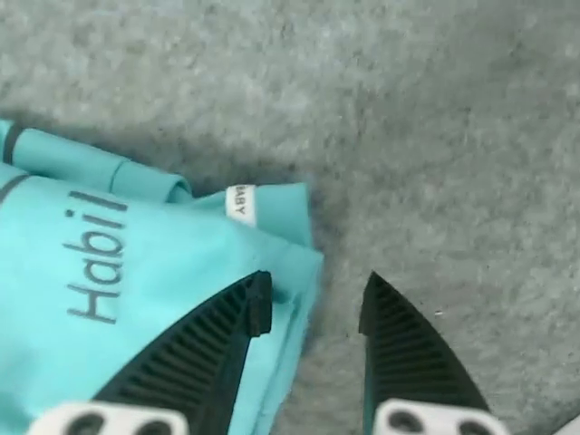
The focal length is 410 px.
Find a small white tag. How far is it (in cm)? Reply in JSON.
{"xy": [237, 202], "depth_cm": 14.2}
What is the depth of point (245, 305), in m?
0.112
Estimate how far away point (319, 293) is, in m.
0.176
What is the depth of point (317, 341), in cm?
18.3
